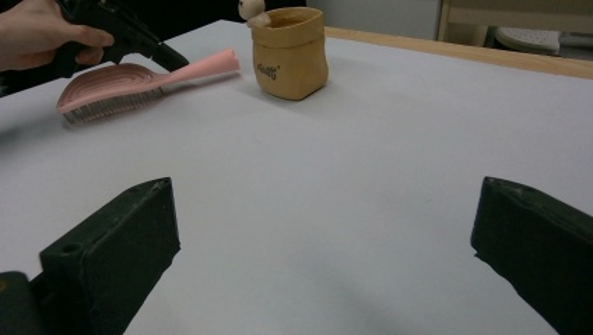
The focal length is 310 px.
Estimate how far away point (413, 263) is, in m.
0.167
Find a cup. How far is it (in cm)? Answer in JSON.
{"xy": [290, 52], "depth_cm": 29.4}
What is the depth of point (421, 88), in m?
0.313
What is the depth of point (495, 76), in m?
0.311
